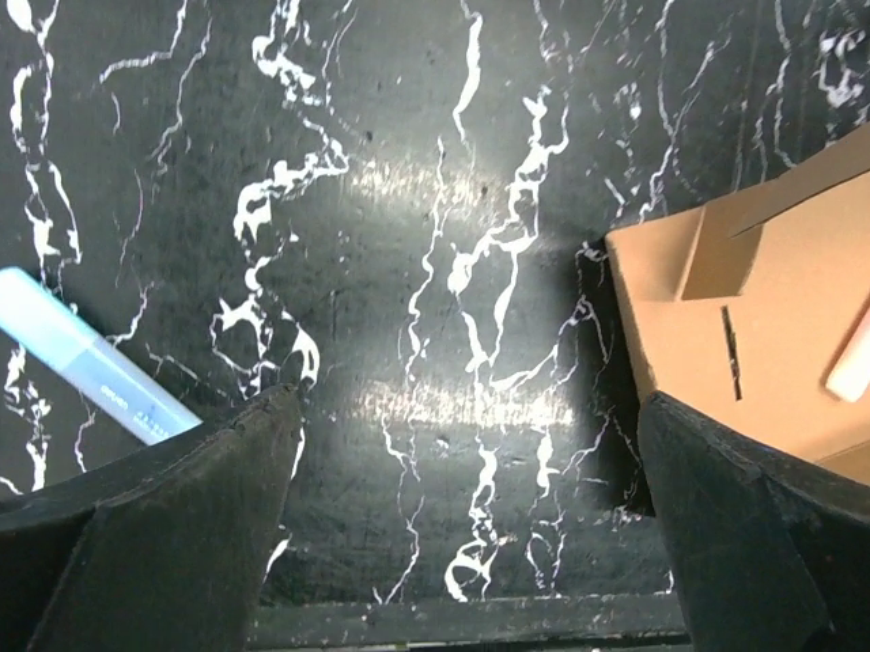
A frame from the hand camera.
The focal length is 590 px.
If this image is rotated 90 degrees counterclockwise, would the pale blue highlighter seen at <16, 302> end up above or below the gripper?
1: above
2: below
2: below

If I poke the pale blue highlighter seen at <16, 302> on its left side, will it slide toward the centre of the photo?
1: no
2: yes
2: yes

